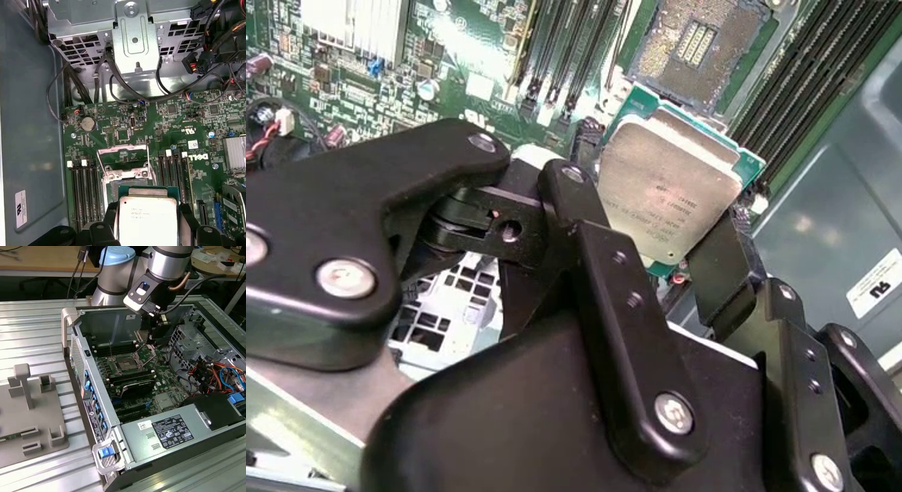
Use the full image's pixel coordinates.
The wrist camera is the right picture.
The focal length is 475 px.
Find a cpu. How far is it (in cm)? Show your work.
Position in the image: (670, 191)
Edge pixels: (604, 146), (720, 218)
Span in the image = sqrt((720 - 604)**2 + (218 - 146)**2) = 137 px
True span ~ 4.4 cm
Distance from the camera = focal length * true span / span in the image = 475 * 4.4 / 137 = 15.3 cm
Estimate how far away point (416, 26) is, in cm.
23.5
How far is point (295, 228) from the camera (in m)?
0.06
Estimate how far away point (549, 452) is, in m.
0.06
